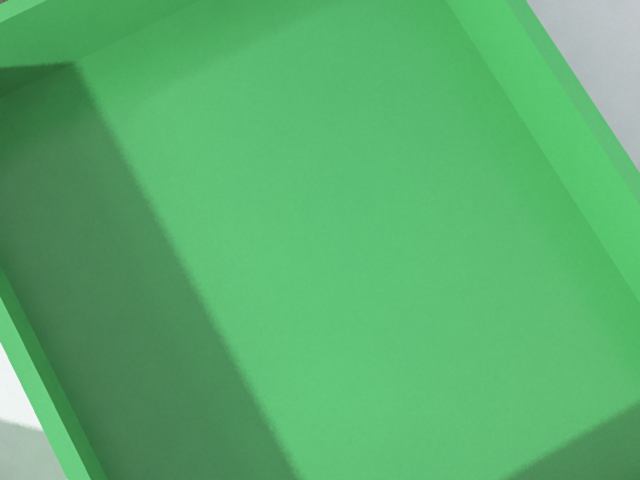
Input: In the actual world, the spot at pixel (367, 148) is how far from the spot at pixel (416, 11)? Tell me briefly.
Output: Somewhere around 2.2 inches.
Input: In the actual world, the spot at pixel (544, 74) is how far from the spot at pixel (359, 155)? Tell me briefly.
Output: Somewhere around 2.9 inches.
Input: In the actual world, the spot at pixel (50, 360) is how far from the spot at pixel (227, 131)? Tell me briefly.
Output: Somewhere around 4.0 inches.
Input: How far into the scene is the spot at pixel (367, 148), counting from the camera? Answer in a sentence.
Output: The depth is 17.9 inches.
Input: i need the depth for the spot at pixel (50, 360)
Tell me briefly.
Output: 17.0 inches from the camera.
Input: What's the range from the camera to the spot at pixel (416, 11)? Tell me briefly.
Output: About 18.5 inches.
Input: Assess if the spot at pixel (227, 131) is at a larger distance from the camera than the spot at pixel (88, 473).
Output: yes
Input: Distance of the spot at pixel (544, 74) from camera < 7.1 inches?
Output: no
